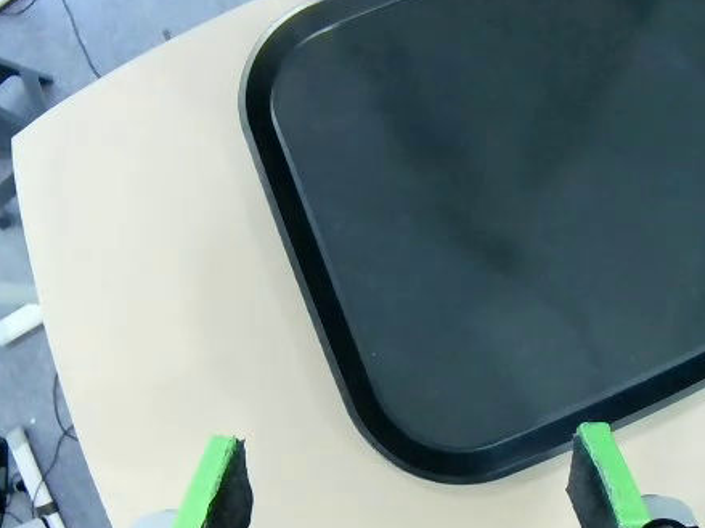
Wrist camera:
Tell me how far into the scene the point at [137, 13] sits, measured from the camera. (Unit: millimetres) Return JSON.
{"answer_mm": 1356}

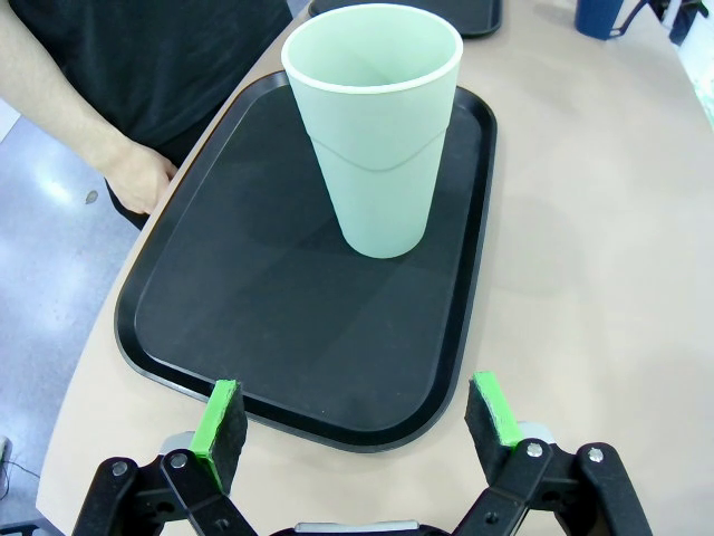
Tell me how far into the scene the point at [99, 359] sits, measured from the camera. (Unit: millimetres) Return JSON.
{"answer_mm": 283}

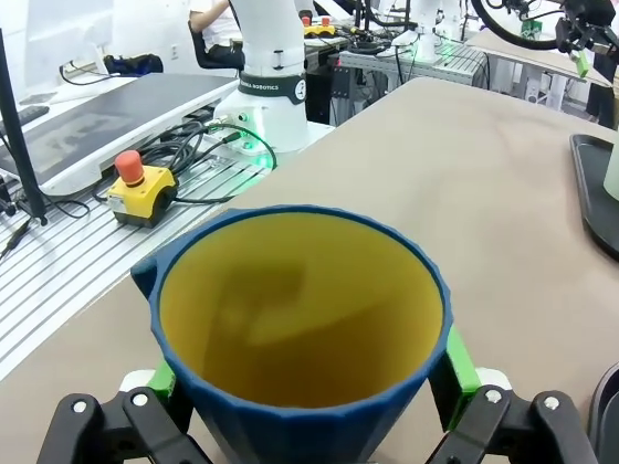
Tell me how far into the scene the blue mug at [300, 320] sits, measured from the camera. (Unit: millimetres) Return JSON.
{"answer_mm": 150}

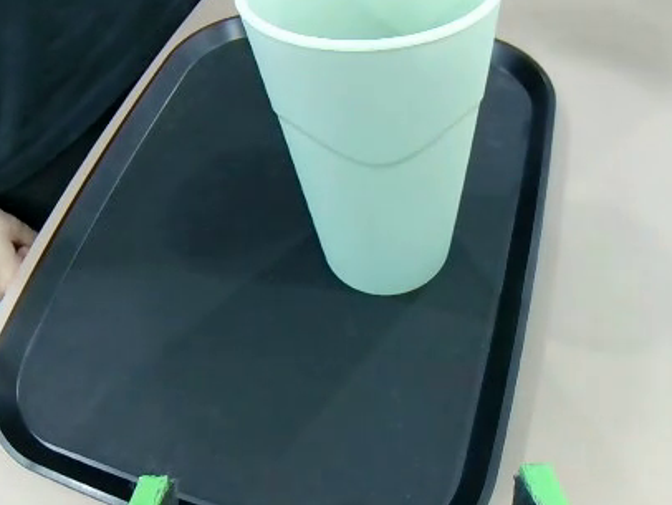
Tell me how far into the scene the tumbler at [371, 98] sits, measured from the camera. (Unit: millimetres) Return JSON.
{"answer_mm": 178}

